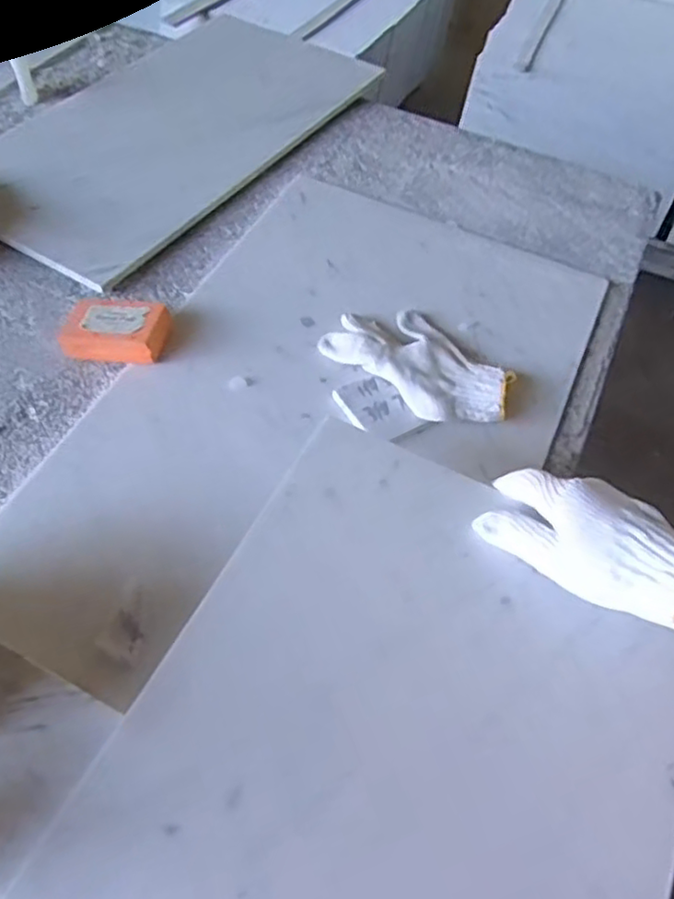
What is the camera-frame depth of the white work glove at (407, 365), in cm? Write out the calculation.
Opposite edges: (341, 315), (503, 420)
Physical size across the view ≈ 18.9 cm
Size in pixels = sqrt((503 - 341)^2 + (420 - 315)^2) = 193 px
Focal length ≈ 650 px
Depth = focal length * physical size / size in pixels = 650 * 18.9 / 193 = 63.7 cm
